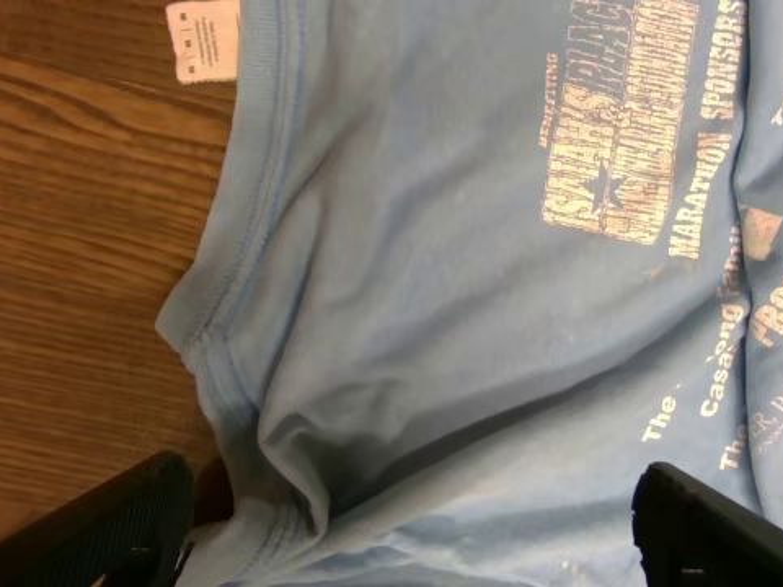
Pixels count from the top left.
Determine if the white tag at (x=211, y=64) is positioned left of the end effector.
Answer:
yes
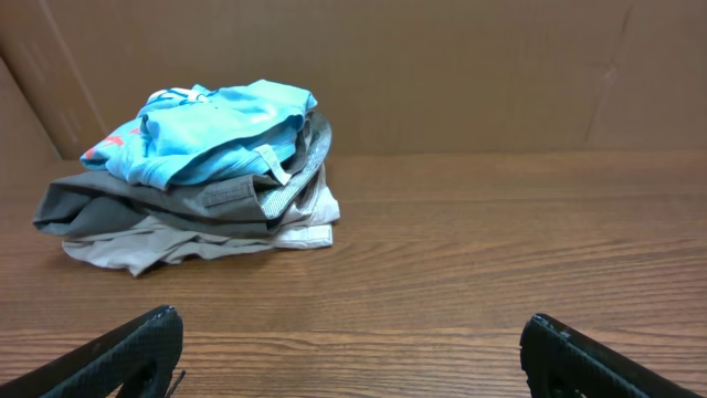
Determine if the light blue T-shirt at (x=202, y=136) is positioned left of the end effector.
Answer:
yes
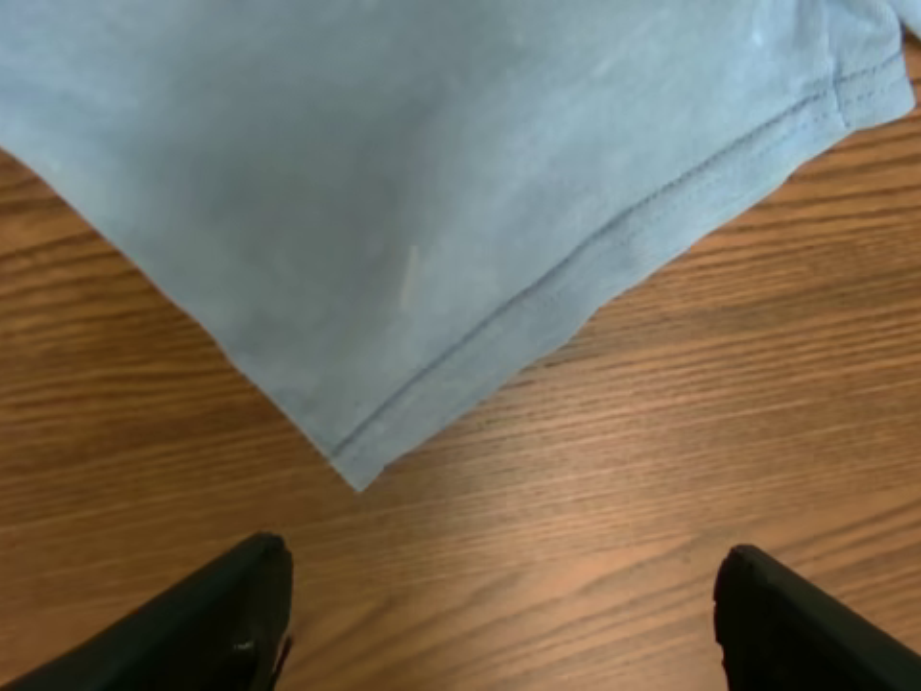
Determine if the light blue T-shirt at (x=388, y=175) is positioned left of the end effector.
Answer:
yes
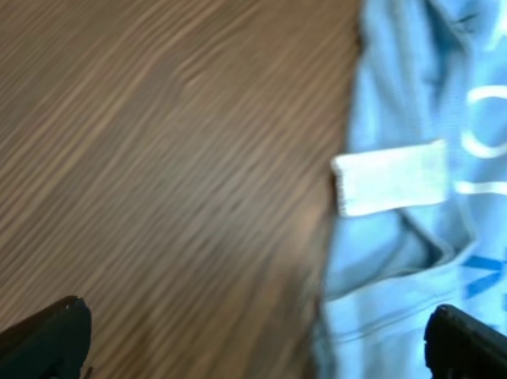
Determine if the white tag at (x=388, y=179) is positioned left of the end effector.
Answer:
no
